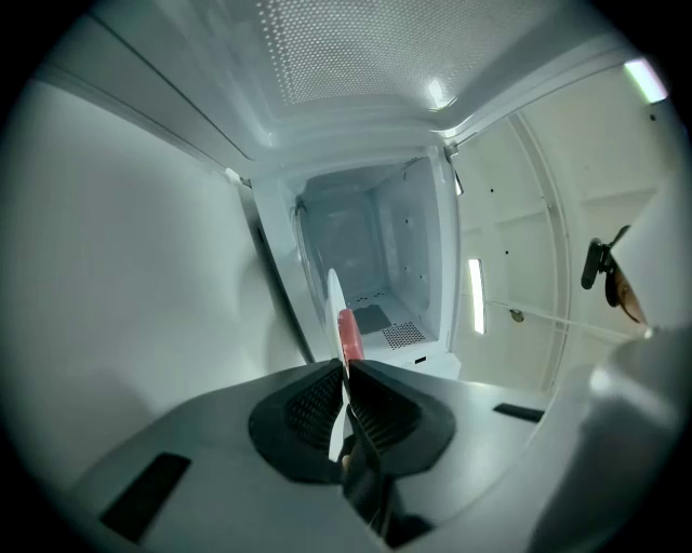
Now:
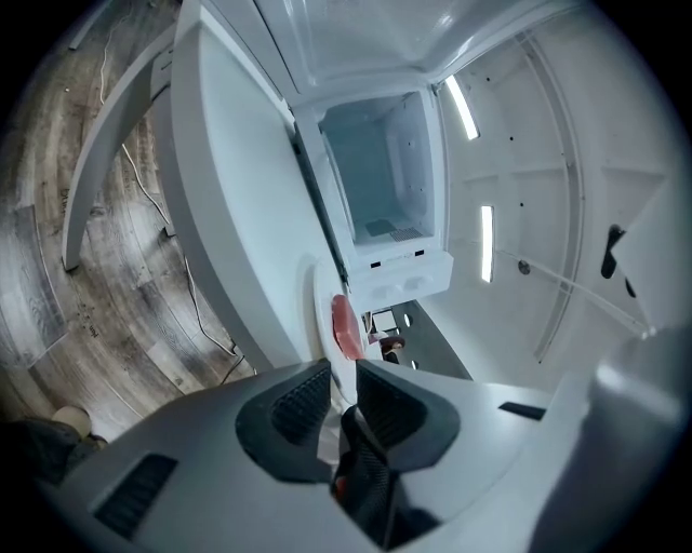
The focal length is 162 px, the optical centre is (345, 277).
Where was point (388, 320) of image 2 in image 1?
hidden
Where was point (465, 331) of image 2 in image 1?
hidden
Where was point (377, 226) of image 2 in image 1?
[368, 315]
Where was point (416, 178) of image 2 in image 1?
[414, 263]
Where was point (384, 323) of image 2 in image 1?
hidden
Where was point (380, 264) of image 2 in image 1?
hidden
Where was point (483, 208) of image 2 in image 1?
[471, 262]
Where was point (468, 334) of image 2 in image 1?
hidden
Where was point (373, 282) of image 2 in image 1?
hidden
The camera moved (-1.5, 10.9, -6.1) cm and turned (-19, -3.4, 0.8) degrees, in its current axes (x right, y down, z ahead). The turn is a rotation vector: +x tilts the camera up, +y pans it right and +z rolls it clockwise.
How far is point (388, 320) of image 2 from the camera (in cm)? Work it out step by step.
In image 1: hidden, so can't triangulate
Depth ≈ 279.1 cm
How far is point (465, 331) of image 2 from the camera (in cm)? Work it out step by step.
In image 1: hidden, so can't triangulate
Depth ≈ 260.5 cm
